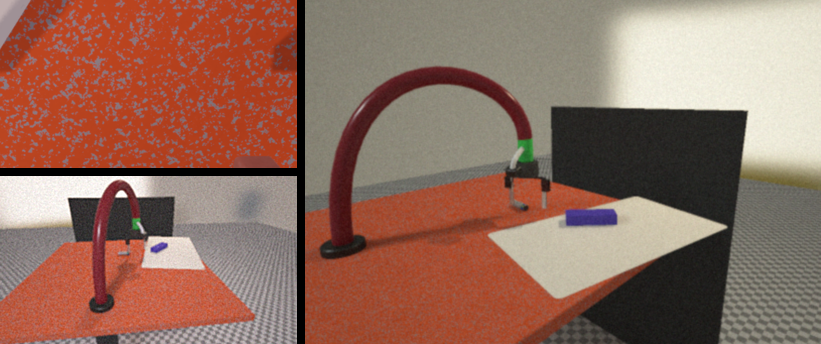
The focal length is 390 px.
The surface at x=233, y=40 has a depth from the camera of 15 cm.
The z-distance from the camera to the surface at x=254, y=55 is 16 cm.
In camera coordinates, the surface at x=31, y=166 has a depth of 16 cm.
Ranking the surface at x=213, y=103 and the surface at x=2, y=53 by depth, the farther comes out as the surface at x=213, y=103.
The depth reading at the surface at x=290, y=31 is 16 cm.
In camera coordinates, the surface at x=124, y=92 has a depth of 15 cm.
